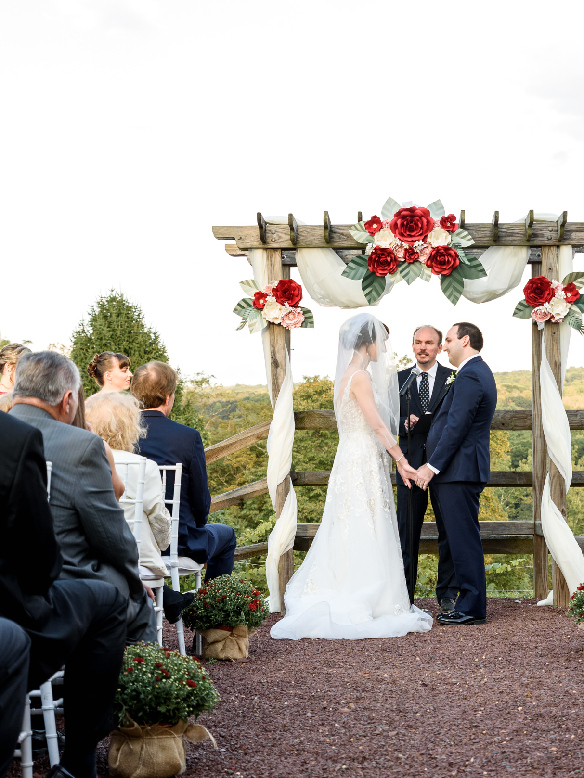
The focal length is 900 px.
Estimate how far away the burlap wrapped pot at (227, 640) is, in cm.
536.3
